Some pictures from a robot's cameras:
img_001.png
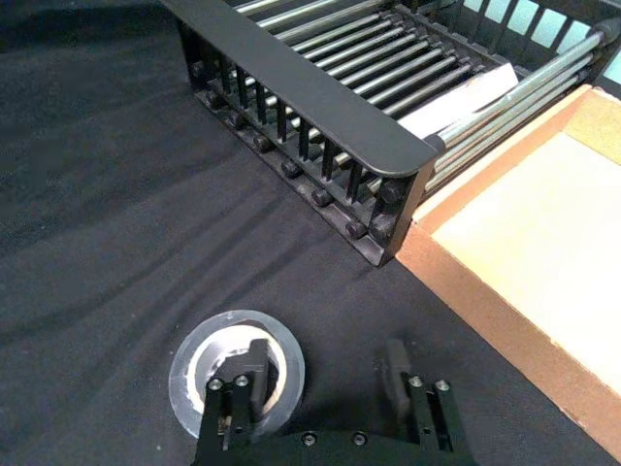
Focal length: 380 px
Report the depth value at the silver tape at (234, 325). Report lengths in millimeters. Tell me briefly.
The silver tape at (234, 325) sits 181 millimeters from the camera.
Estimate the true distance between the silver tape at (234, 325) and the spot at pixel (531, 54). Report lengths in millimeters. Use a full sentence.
Taking depth into account, the silver tape at (234, 325) and the spot at pixel (531, 54) are 323 millimeters apart.
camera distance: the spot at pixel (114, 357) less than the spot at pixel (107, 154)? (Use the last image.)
yes
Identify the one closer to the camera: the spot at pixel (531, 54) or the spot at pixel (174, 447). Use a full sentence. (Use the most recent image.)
Between the spot at pixel (531, 54) and the spot at pixel (174, 447), the one closer to the camera is the spot at pixel (174, 447).
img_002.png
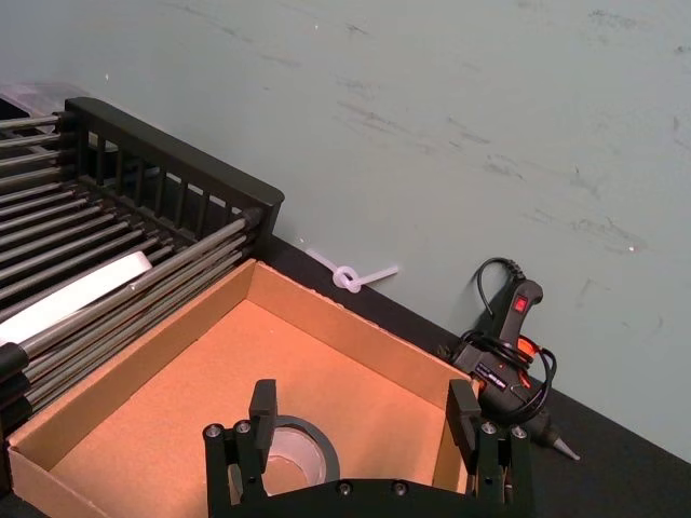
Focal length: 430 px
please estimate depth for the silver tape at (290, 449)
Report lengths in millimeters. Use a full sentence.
The camera depth at the silver tape at (290, 449) is 253 millimeters.
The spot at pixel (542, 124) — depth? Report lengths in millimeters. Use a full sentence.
The spot at pixel (542, 124) has a depth from the camera of 321 millimeters.
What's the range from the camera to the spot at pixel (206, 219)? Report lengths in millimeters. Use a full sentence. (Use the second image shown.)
The estimated depth of the spot at pixel (206, 219) from the camera is 375 millimeters.
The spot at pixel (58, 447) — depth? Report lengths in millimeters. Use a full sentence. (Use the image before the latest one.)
The z-distance from the camera to the spot at pixel (58, 447) is 170 millimeters.
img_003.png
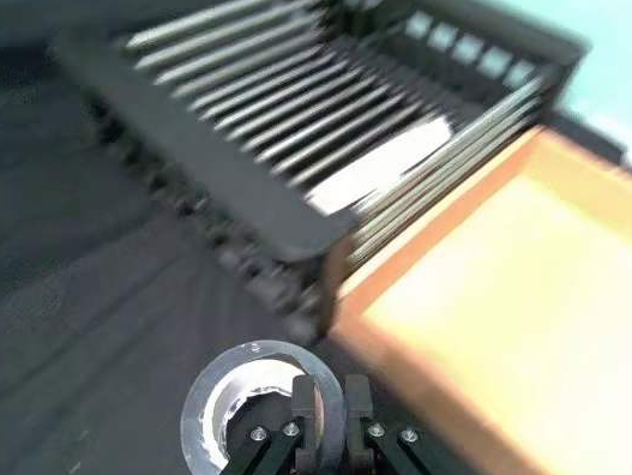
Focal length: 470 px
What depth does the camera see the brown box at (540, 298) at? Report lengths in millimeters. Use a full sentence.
From the viewpoint of this photo, the brown box at (540, 298) is 277 millimeters away.
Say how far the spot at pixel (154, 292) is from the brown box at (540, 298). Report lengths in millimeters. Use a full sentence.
The distance from the spot at pixel (154, 292) to the brown box at (540, 298) is 224 millimeters.
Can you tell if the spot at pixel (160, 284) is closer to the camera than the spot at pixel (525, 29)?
yes
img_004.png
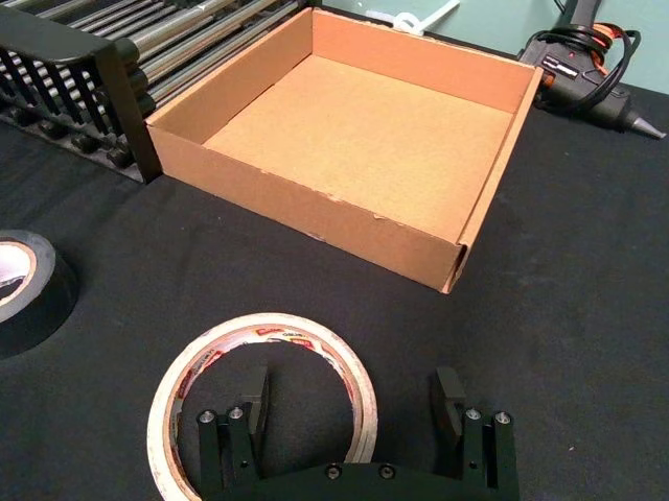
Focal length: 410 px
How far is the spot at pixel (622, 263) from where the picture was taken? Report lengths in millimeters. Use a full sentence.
Along the camera's viewing axis, the spot at pixel (622, 263) is 235 millimeters out.
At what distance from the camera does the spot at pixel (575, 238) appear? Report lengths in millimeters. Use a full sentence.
The picture puts the spot at pixel (575, 238) at a depth of 247 millimeters.
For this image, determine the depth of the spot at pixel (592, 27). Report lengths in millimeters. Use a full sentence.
The picture puts the spot at pixel (592, 27) at a depth of 306 millimeters.
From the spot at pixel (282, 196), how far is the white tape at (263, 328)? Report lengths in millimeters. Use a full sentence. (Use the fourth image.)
The actual distance between the spot at pixel (282, 196) and the white tape at (263, 328) is close to 73 millimeters.
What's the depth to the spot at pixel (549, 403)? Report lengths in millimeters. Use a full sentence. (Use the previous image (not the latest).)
The picture puts the spot at pixel (549, 403) at a depth of 235 millimeters.
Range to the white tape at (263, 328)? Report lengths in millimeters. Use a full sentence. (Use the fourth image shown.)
The range from the camera to the white tape at (263, 328) is 197 millimeters.
